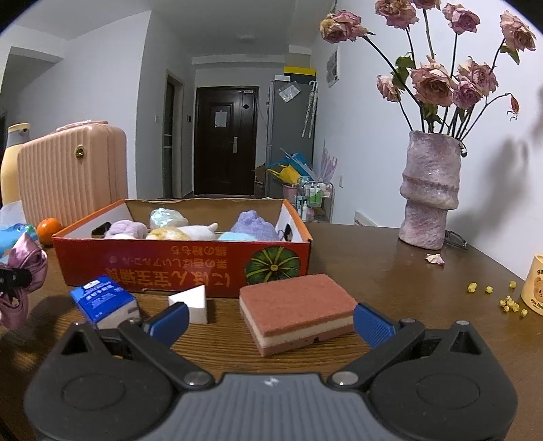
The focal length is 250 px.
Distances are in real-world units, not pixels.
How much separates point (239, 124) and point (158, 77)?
6.503 feet

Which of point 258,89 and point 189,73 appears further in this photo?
point 258,89

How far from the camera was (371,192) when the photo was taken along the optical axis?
1.268 metres

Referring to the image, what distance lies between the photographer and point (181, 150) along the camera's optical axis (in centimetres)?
374.4

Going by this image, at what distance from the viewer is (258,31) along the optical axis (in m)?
2.636

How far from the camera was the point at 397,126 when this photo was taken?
3.064 feet

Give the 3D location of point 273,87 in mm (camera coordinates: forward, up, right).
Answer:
(2551, 1846, 8)

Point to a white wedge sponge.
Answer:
(191, 302)

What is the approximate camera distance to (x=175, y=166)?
369.1 centimetres

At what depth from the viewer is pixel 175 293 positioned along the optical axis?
0.274 meters

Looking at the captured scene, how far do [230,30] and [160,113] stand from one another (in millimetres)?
1583

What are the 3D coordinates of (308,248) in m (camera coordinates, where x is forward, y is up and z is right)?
(0.262, -0.004, 0.038)

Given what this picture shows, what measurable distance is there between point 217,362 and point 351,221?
1499mm

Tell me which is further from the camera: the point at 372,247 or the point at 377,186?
the point at 377,186

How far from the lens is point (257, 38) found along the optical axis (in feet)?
9.375

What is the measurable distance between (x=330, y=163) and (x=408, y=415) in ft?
7.358

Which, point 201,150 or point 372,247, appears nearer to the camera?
point 372,247

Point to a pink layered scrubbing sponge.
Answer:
(297, 308)

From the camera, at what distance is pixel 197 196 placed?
4642mm
